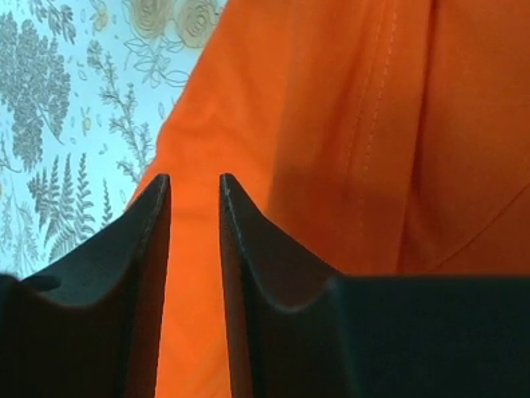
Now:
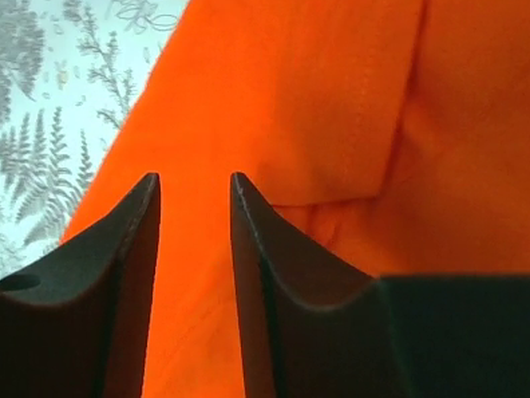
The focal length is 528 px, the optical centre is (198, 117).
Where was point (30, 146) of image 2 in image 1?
[59, 189]
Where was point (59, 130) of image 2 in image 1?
[84, 177]
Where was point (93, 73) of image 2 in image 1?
[113, 123]
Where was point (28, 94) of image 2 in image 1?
[57, 137]
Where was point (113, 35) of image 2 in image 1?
[130, 87]
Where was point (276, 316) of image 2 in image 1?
on the gripper
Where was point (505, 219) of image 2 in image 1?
hidden
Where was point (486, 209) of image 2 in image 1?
hidden
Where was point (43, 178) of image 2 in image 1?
[71, 222]
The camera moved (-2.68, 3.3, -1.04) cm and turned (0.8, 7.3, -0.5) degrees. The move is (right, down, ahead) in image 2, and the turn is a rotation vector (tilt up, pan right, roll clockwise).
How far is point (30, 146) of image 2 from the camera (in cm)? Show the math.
Same point in image 1: (59, 189)
Lens distortion: small
Corrected for the turn = (59, 189) rotated by (-0.8, -7.3, 0.5) degrees = (-17, 198)
Shift in y = 198 − 146 = 52 px
Pixels from centre = 198 − 117 = 81 px
Depth = (focal length × move down − pixels from centre × move ahead) / shift = (528 × 3.3 − 81 × (-1.04)) / 52 = (1742.4 − (-84.24)) / 52 = 1826.64 / 52 = 35.1 cm
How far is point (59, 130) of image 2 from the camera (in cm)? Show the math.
Same point in image 1: (84, 177)
Lens distortion: small
Corrected for the turn = (84, 177) rotated by (-0.8, -7.3, 0.5) degrees = (10, 186)
Shift in y = 186 − 130 = 56 px
Pixels from centre = 186 − 117 = 69 px
Depth = (focal length × move down − pixels from centre × move ahead) / shift = (528 × 3.3 − 69 × (-1.04)) / 56 = (1742.4 − (-71.76)) / 56 = 1814.16 / 56 = 32.4 cm
